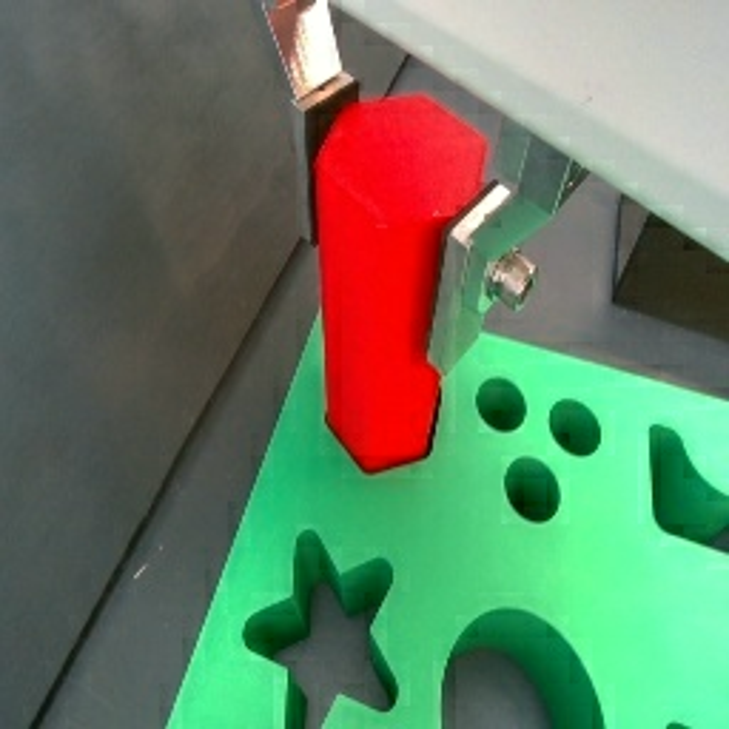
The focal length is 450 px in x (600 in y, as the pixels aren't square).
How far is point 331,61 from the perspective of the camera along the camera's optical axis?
0.130 meters

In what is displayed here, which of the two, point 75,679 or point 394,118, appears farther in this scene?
point 75,679

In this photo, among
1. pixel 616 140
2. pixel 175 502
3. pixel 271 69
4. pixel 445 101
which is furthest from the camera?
pixel 445 101

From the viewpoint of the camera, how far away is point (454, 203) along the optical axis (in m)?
0.112

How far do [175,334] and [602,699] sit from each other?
23.3 cm

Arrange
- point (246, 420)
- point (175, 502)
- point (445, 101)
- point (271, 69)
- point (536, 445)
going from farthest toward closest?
point (445, 101) > point (271, 69) > point (246, 420) > point (175, 502) > point (536, 445)

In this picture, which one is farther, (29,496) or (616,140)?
(29,496)

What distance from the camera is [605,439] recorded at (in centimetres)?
18.9

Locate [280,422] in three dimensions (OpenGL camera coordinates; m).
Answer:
(-0.034, -0.019, -0.201)

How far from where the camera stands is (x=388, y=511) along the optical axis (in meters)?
0.179

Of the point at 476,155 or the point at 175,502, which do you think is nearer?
the point at 476,155

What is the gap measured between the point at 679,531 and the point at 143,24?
0.351m

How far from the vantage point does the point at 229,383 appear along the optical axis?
0.897ft

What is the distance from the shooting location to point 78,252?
0.225 metres

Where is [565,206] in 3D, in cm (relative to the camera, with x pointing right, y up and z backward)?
(15.8, 9.2, -33.5)

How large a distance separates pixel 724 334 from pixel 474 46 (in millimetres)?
289

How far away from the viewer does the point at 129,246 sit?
24.2 cm

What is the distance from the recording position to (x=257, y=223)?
29.8 cm

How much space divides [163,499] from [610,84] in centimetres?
24.1

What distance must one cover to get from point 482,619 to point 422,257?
0.107 meters

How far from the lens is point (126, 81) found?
0.251 m

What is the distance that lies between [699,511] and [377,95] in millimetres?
337

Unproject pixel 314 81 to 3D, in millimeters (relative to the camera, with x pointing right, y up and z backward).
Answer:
(-12, 62, -128)
